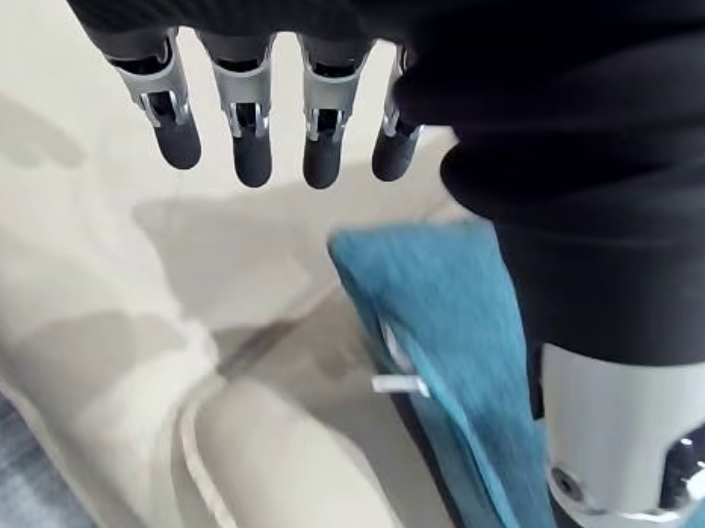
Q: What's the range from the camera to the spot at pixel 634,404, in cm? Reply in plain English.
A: From where the picture was taken, the spot at pixel 634,404 is about 6.8 centimetres away.
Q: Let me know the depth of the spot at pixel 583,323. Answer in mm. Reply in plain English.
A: Along the camera's viewing axis, the spot at pixel 583,323 is 66 millimetres out.
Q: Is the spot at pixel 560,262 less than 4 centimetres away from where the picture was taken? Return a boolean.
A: False
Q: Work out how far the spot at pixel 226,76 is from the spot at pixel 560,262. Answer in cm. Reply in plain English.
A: The spot at pixel 560,262 lies at a distance from the spot at pixel 226,76 of about 11.1 centimetres.
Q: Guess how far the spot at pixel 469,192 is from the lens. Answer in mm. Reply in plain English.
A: Looking through the camera, the spot at pixel 469,192 is about 66 millimetres away.
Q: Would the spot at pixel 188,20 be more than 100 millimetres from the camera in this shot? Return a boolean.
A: False
